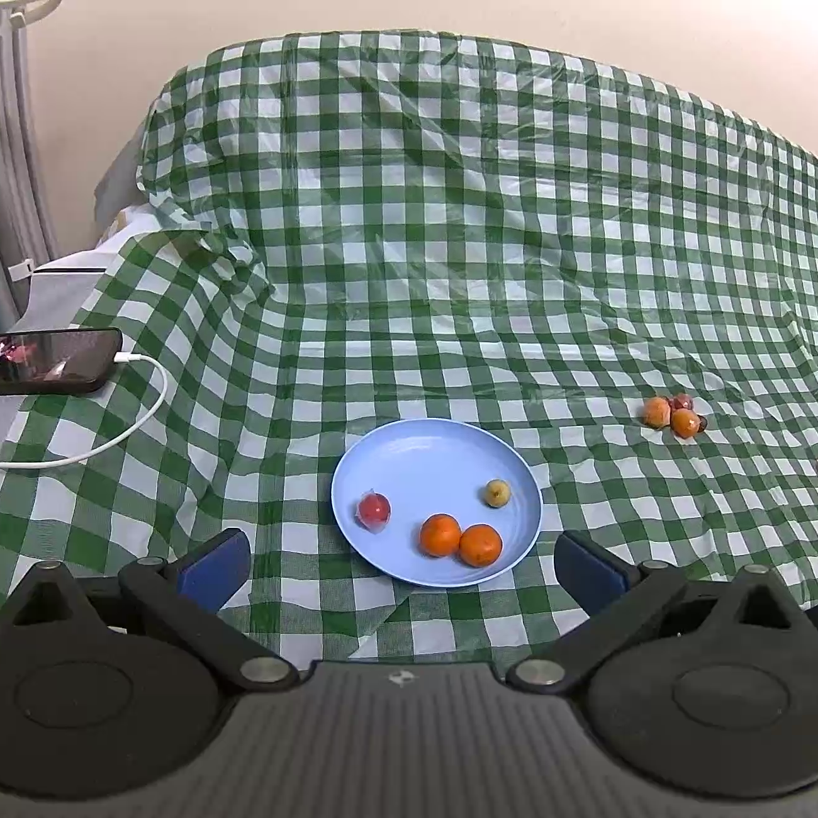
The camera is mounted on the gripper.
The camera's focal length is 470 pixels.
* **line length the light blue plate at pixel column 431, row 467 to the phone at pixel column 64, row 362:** 365 mm
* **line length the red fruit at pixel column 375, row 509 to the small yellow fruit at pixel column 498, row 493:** 121 mm
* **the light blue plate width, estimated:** 201 mm
